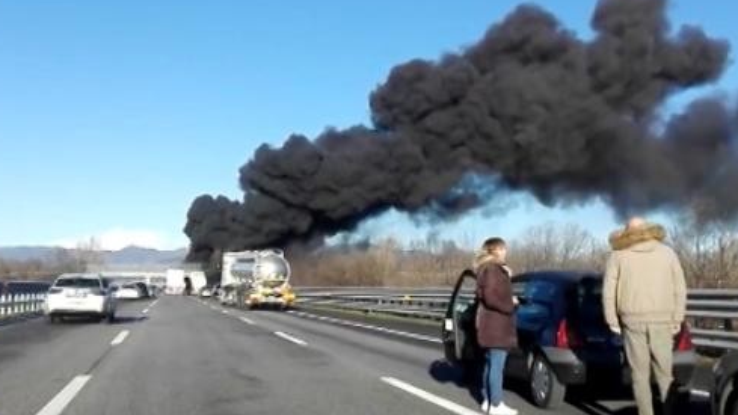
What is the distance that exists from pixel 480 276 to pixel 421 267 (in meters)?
37.4

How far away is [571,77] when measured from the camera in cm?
4228

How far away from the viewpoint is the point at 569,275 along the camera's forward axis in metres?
9.96

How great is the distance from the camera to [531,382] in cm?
993

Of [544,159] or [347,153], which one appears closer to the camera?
[544,159]

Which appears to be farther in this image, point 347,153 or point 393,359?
point 347,153

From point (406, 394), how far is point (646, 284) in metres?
3.77

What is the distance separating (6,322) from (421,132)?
2212 cm

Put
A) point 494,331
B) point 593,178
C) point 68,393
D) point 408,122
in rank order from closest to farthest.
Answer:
1. point 494,331
2. point 68,393
3. point 593,178
4. point 408,122

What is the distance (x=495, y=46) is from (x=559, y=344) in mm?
36683

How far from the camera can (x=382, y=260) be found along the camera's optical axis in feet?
166

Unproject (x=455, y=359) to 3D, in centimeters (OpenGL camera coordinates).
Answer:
(94, -167, -1142)

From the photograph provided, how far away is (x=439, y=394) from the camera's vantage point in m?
10.8

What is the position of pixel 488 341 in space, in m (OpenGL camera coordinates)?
(1.07, -1.20, -9.36)

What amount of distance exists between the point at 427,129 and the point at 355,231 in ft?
28.7

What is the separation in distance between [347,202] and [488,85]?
29.7 ft

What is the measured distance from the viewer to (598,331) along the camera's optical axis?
9.52 m

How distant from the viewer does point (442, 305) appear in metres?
25.8

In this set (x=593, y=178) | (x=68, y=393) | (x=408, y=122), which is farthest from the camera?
(x=408, y=122)

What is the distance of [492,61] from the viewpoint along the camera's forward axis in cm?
4539

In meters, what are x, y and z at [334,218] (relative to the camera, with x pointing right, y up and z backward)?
(-1.68, -0.51, -51.02)

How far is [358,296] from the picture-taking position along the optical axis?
3649 cm
